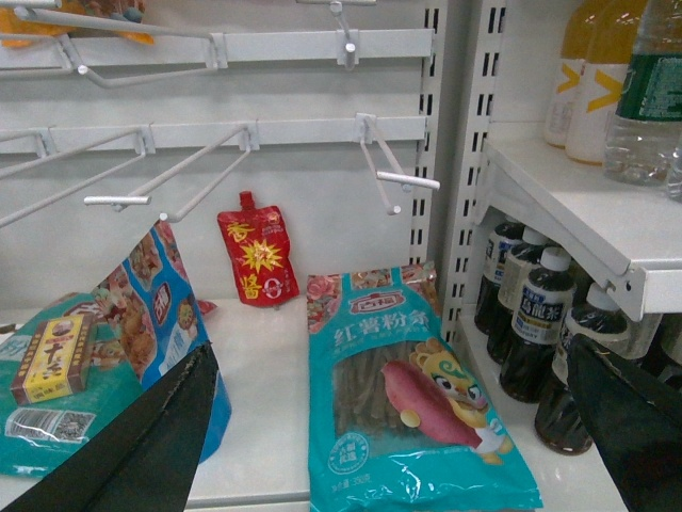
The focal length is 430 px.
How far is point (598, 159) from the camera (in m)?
0.470
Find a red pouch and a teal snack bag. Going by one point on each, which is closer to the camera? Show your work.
Red pouch: at (254, 232), depth ≈ 63.0 cm
Teal snack bag: at (408, 434), depth ≈ 40.8 cm
Compare the depths: 40.8 < 63.0
Closer to the camera: teal snack bag
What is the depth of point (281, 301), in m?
0.671
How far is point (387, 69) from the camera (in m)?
0.542
